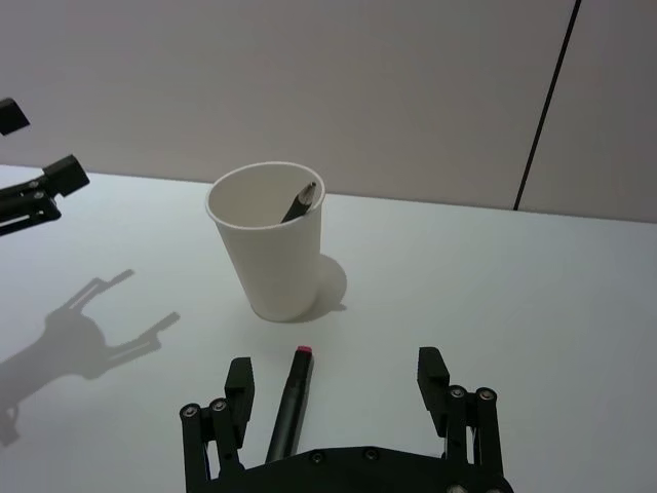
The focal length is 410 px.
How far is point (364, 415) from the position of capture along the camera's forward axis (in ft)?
0.93

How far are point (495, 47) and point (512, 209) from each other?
0.573ft

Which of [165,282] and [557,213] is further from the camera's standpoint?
[557,213]

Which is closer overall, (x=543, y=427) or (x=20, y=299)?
(x=543, y=427)

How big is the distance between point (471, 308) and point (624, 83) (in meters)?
0.23

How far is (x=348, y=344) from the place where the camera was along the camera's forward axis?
32.9 centimetres

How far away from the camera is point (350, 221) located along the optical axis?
44.5cm

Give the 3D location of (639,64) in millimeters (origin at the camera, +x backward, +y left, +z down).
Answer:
(-322, -251, -147)

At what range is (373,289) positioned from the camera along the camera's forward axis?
0.37 m

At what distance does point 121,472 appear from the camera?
10.35 inches

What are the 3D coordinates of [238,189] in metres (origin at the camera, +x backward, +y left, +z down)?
(-0.317, 0.069, -0.045)

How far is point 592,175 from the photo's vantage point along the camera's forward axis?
0.39 metres

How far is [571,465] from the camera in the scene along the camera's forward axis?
260 millimetres

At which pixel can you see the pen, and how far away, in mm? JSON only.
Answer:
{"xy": [291, 406], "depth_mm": 276}

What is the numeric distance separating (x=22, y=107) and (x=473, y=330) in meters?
0.59

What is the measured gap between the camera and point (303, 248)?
288 mm

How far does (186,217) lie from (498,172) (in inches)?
13.71

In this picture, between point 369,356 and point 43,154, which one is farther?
point 43,154
